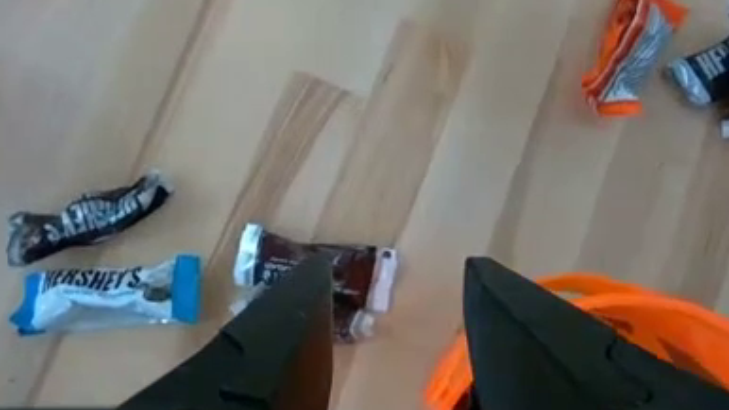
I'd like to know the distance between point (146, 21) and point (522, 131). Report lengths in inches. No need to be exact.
~8in.
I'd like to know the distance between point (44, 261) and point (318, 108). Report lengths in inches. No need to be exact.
~6in.
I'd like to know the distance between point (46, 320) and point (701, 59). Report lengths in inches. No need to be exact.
~14in.
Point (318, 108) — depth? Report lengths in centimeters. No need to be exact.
~32cm.
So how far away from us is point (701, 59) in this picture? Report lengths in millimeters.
~326mm.
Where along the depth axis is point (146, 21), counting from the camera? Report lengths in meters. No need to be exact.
~0.32m.
